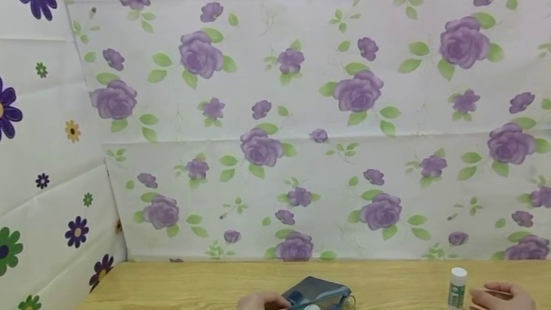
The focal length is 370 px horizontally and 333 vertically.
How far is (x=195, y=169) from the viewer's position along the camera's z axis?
0.736 metres

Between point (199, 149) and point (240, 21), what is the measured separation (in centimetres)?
26.7

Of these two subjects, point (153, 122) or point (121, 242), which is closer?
point (153, 122)

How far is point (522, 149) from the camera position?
669 millimetres

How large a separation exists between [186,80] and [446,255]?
2.071 ft

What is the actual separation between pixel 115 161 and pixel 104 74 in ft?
0.608

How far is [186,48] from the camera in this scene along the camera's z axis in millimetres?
681

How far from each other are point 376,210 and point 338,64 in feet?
1.053

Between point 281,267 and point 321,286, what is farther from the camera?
point 281,267

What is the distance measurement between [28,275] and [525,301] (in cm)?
71.0

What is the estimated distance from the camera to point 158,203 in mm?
769

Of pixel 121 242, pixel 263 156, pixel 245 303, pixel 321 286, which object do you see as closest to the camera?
pixel 245 303

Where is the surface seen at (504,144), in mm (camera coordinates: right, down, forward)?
(416, -21, 669)

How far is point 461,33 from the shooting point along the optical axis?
0.626m

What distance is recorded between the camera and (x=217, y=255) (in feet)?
2.600

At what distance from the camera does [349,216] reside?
2.438ft

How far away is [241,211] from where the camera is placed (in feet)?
2.477

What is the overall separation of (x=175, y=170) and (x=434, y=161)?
1.642ft

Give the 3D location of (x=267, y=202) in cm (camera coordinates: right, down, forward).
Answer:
(-1.5, 10.8, 74.8)

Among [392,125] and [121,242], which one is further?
[121,242]

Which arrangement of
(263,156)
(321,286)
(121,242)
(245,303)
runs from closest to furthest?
(245,303) → (321,286) → (263,156) → (121,242)

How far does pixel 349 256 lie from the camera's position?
755mm

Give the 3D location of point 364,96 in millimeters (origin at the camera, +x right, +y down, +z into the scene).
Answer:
(161, -117, 680)
